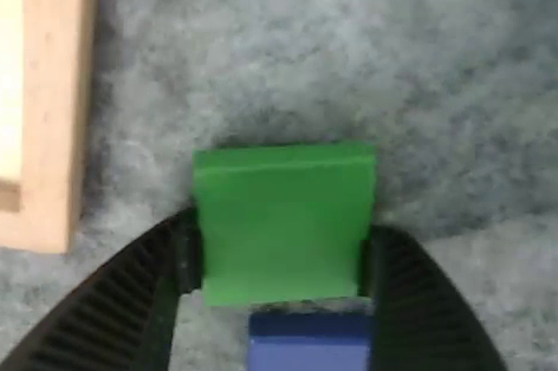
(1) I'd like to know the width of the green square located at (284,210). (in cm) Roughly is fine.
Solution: Roughly 3 cm.
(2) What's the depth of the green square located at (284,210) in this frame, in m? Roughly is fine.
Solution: 0.11 m.
